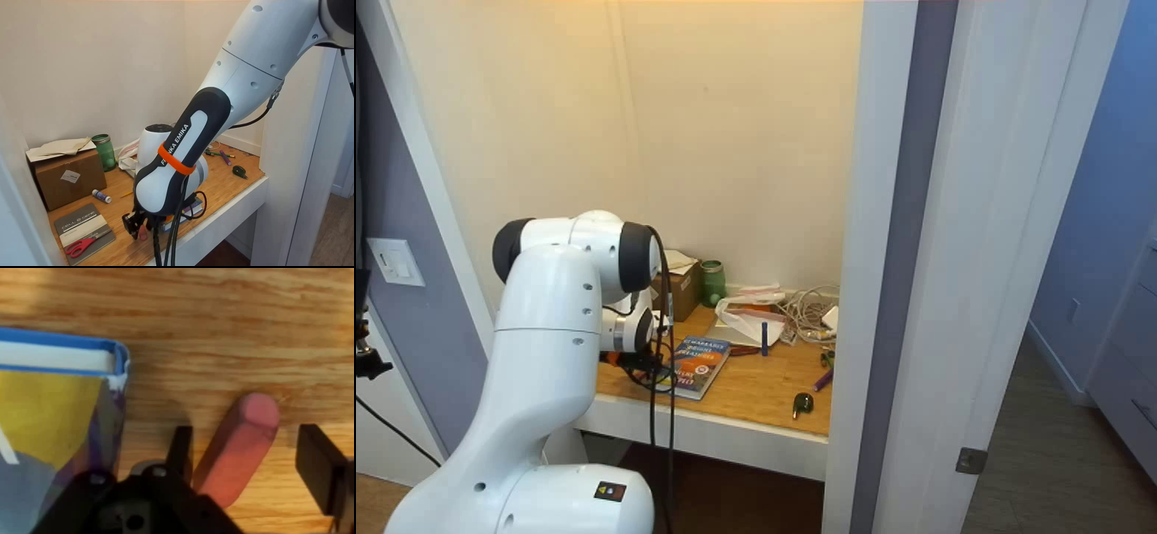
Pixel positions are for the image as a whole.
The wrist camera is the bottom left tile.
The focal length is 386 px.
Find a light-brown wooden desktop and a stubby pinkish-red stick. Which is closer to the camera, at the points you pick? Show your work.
Light-brown wooden desktop: at (204, 294), depth: about 13.6 cm
Stubby pinkish-red stick: at (237, 454), depth: about 15.7 cm
Depths: 13.6 < 15.7
Answer: light-brown wooden desktop
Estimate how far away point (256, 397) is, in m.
0.16
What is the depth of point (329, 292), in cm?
14.4
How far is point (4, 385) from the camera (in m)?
0.11
